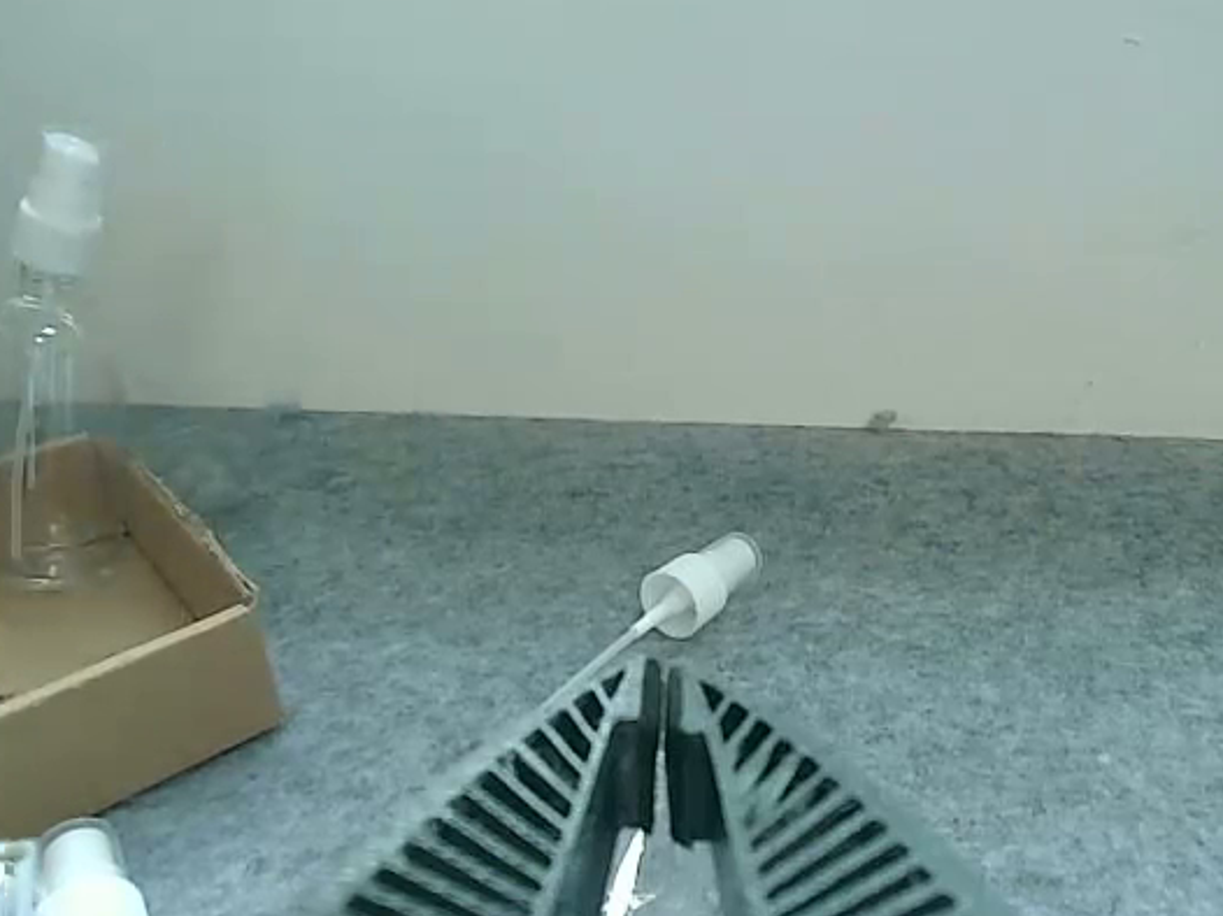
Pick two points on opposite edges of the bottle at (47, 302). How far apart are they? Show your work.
True span ≈ 15.0 cm
Opposite edges: (47, 133), (47, 587)
Span in pixels = 587 - 133 = 454 px
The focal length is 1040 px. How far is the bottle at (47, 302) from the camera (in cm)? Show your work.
Distance from the camera = focal length * true span / span in pixels = 1040 * 15.0 / 454 = 34.4 cm
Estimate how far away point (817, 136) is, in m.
0.39
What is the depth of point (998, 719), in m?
0.29
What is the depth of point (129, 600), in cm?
34.6
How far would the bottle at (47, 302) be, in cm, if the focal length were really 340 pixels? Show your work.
Distance from the camera = focal length * true span / span in pixels = 340 * 15.0 / 454 = 11.2 cm
